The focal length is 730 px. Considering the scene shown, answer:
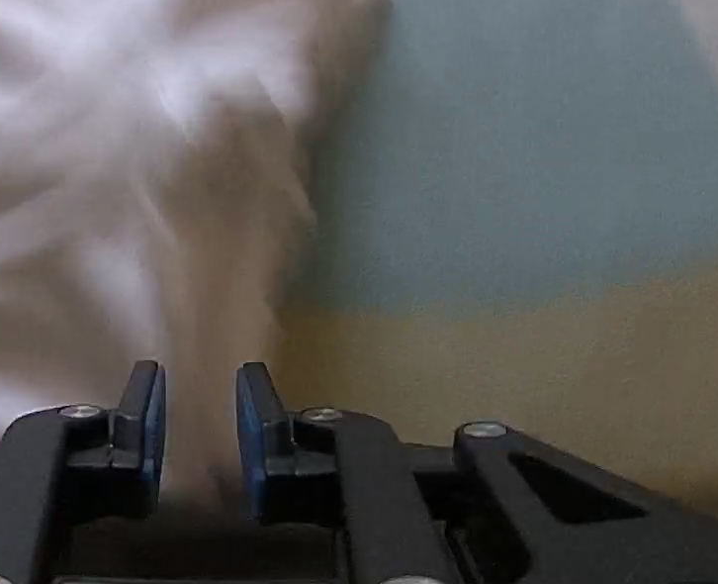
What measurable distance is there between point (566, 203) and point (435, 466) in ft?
0.552

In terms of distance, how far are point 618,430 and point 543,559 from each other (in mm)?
148

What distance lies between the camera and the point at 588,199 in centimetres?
24.5

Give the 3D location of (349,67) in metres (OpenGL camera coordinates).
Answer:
(-0.002, 0.090, -0.291)

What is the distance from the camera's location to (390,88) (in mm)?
283

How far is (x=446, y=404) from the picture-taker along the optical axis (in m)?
0.217

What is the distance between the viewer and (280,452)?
10.4 cm

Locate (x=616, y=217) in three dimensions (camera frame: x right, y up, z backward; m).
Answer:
(0.088, 0.023, -0.239)

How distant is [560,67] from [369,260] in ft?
0.373

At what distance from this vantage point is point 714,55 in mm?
269

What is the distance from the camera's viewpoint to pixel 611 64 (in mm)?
274

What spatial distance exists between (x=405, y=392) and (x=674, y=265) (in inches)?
3.80

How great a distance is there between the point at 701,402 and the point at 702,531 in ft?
0.481

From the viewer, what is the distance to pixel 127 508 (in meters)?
0.095

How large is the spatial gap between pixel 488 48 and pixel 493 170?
6.4 cm

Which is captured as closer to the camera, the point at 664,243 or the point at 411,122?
the point at 664,243

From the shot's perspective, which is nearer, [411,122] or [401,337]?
[401,337]

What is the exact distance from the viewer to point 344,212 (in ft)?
0.836

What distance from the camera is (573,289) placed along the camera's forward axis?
0.229 meters

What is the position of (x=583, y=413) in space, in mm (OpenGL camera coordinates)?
(67, -36, -210)
